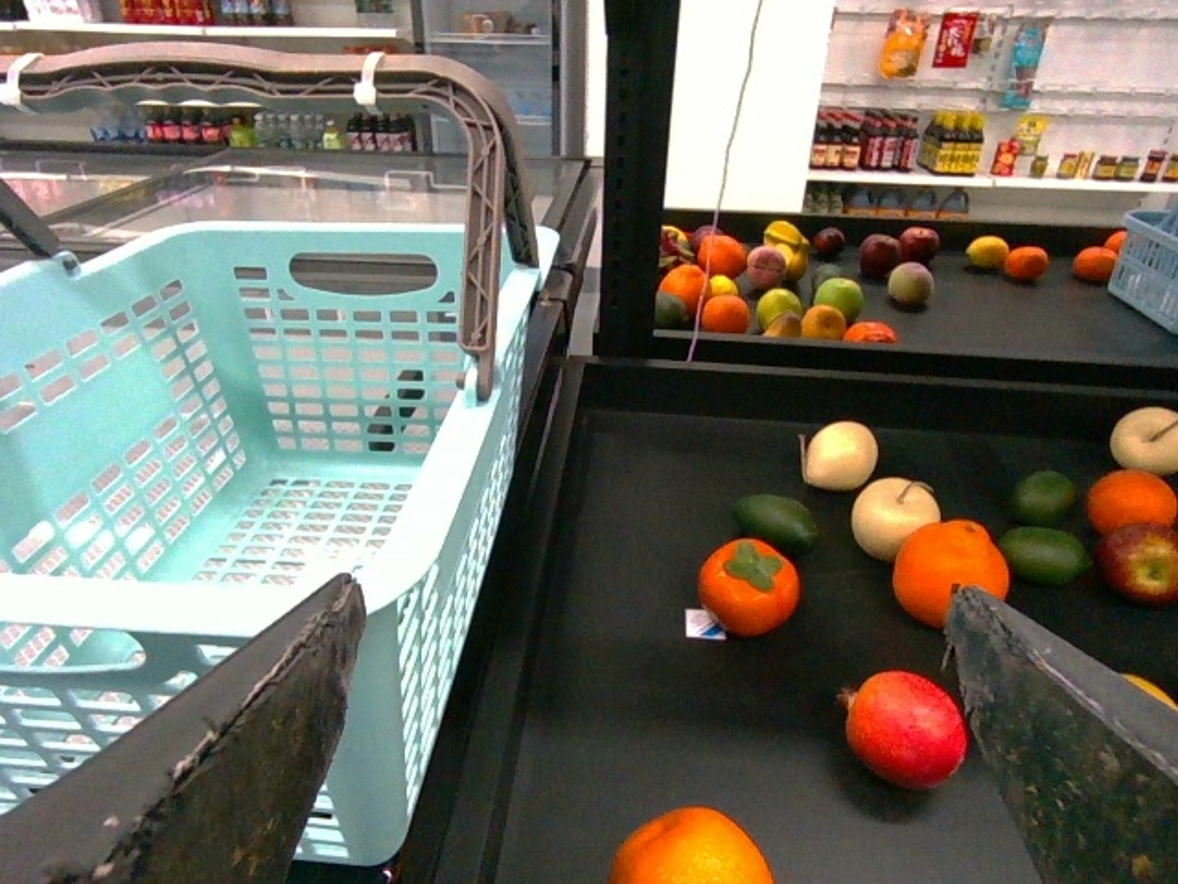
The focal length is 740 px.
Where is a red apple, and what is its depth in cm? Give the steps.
Position in the image: (1134, 553)
Edge pixels: (1136, 525), (1136, 601)
Span in the image = 601 - 525 = 76 px
Real span ≈ 7.2 cm
Distance from the camera = focal length * real span / span in the image = 740 * 7.2 / 76 = 70.1 cm
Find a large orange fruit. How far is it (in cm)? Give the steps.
Position in the image: (692, 846)
Edge pixels: (623, 845), (755, 845)
Span in the image = 755 - 623 = 132 px
Real span ≈ 7.8 cm
Distance from the camera = focal length * real span / span in the image = 740 * 7.8 / 132 = 43.7 cm
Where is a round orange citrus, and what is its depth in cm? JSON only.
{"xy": [1127, 496], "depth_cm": 75.3}
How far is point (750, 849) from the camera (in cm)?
41.8
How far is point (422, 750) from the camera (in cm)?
30.1
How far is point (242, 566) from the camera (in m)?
0.479
